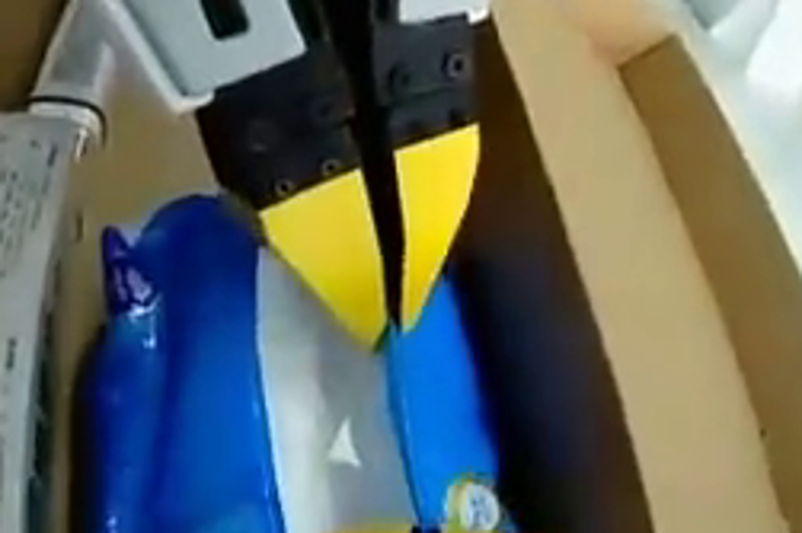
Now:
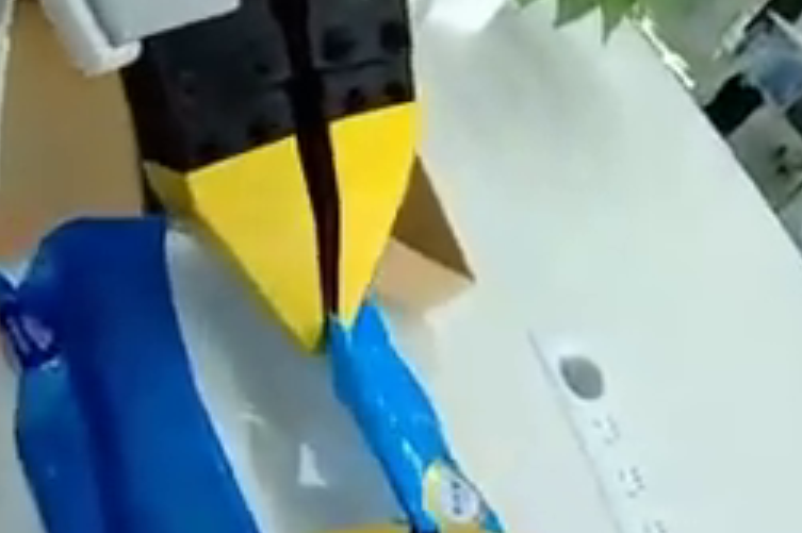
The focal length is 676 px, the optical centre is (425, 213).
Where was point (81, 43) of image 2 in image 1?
moved
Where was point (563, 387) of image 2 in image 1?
out of view
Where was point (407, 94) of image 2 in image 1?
moved
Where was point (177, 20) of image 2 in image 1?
moved
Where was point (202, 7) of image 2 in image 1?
moved
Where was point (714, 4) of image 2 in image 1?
out of view
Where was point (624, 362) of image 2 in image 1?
out of view
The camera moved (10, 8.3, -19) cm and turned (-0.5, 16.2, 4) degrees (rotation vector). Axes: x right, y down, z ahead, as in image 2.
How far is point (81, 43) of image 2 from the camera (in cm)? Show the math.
Same point in image 1: it moved, so can't triangulate
Depth ≈ 9.0 cm
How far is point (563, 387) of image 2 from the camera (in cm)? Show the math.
Same point in image 1: out of view, so can't triangulate
Depth ≈ 45.2 cm
